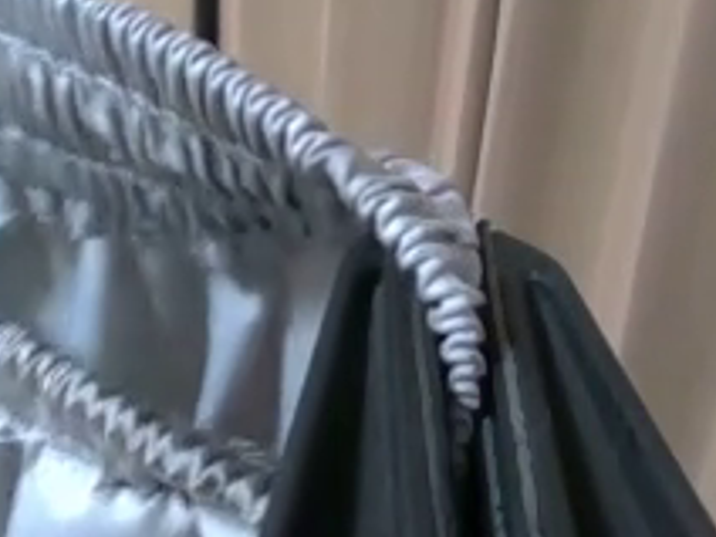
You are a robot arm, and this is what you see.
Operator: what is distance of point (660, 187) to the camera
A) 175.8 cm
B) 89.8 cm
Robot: B
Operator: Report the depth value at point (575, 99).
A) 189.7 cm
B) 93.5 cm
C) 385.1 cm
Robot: B
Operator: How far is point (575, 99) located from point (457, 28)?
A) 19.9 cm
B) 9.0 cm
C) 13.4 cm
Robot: C
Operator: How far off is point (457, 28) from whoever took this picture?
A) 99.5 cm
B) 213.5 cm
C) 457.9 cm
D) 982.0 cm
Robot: A
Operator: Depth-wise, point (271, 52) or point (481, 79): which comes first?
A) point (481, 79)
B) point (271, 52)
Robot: A
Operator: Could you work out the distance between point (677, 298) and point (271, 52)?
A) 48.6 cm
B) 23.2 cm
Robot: A
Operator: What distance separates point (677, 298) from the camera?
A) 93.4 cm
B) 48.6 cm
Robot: A
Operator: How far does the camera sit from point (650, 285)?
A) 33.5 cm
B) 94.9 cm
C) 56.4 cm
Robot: B
